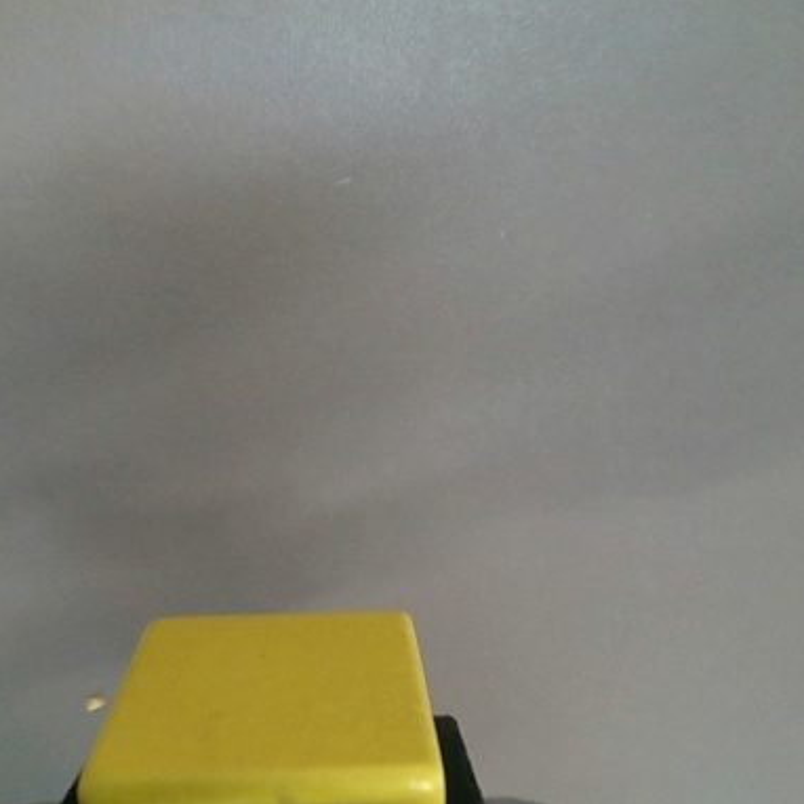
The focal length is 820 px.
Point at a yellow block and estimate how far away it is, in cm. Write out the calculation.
Location: (264, 779)
Endpoints: (81, 785), (443, 785)
Size in pixels = 443 − 81 = 362 px
Real size ≈ 4.9 cm
Depth = focal length × real size ÷ size in pixels = 820 × 4.9 ÷ 362 = 11.1 cm
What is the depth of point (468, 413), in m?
0.252
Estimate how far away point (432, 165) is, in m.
0.224
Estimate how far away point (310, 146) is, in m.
0.221
